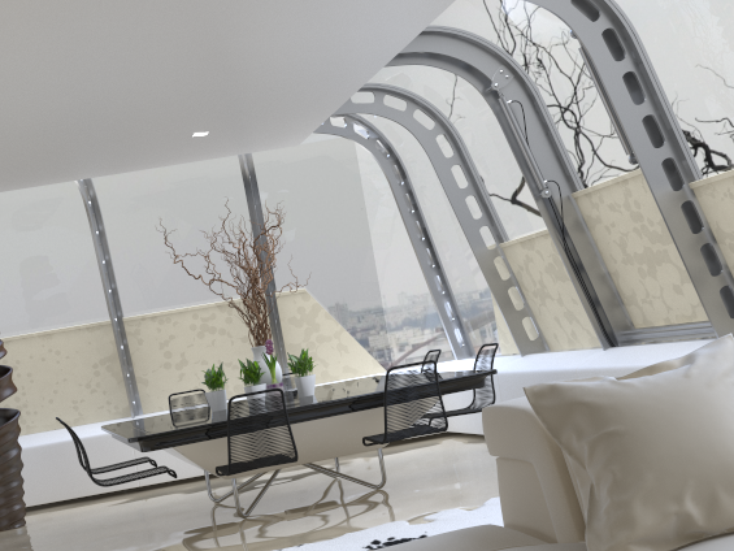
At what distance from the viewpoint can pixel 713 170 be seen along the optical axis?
7.00 meters

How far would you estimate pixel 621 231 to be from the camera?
8.16 m

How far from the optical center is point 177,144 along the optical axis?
9.34 m

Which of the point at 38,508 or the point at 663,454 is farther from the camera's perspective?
the point at 38,508

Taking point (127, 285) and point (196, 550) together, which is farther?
point (127, 285)

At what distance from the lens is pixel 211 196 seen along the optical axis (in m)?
11.5

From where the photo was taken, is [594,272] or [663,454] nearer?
[663,454]

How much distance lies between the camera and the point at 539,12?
7702 mm

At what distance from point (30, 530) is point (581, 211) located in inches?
208

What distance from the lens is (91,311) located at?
38.3 feet

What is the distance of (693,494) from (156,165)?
7.91m

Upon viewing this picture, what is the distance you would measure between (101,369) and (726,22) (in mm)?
7515

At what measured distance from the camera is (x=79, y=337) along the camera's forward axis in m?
11.6

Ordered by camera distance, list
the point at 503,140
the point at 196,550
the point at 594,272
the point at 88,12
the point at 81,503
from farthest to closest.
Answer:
the point at 81,503, the point at 503,140, the point at 594,272, the point at 196,550, the point at 88,12

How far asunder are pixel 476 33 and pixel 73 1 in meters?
3.64

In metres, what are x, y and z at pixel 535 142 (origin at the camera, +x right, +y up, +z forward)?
(1.26, 0.99, 8.55)

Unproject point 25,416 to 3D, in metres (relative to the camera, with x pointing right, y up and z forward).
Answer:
(-3.45, -1.43, 11.77)

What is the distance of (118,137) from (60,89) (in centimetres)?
166

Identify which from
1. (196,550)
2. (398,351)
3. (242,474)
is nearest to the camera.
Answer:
(196,550)

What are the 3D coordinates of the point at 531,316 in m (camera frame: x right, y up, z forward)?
(1.47, -0.36, 10.17)

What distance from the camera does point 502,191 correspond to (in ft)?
32.1

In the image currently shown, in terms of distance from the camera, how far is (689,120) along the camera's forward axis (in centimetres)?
701

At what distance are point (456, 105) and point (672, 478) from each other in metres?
7.15
